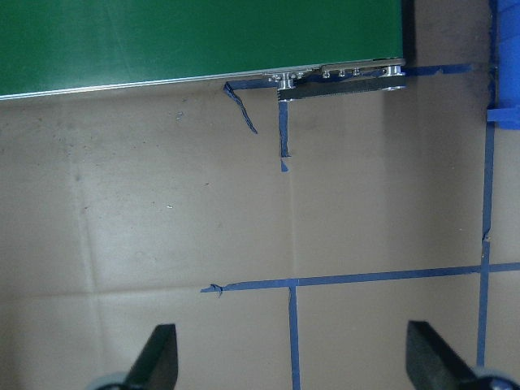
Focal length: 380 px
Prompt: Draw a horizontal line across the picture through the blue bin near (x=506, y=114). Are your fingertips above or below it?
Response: below

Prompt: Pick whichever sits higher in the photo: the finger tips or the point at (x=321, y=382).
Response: the finger tips

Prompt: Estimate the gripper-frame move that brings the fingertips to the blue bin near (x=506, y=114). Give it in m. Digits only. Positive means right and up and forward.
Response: 0.242, 0.116, 0.247

